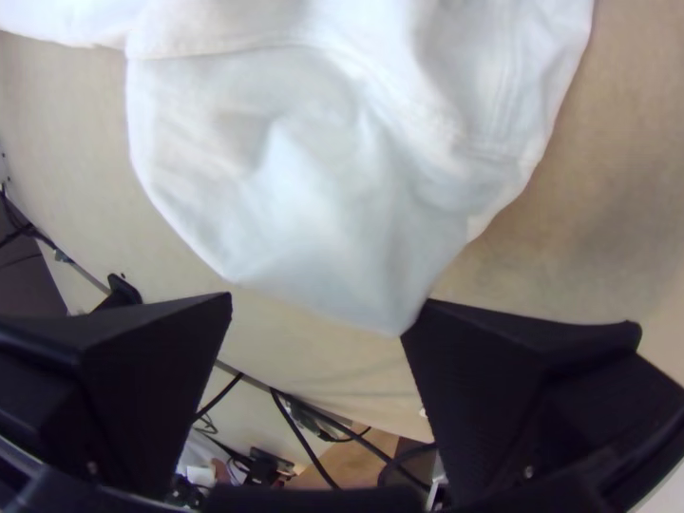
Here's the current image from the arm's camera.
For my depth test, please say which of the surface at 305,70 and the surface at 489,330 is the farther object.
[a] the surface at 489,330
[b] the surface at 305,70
b
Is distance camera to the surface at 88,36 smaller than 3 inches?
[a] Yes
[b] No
b
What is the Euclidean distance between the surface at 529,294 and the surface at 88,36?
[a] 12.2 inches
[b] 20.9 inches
a
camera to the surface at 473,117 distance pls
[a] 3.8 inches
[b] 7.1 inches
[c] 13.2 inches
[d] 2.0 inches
a
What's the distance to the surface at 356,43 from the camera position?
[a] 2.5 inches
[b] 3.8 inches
b
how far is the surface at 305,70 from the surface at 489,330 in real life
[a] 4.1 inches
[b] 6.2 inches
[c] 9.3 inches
a
